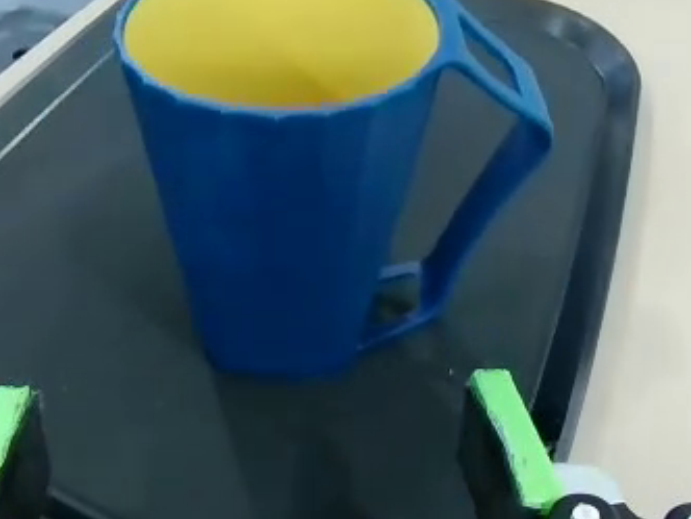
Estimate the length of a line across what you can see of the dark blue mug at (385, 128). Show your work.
Physical size ~ 10.0 cm
Edges: (159, 192), (538, 85)
Size in the image = sqrt((538 - 159)**2 + (192 - 85)**2) = 394 px
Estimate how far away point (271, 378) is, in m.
0.236
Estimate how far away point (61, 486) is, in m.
0.211
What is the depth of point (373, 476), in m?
0.211
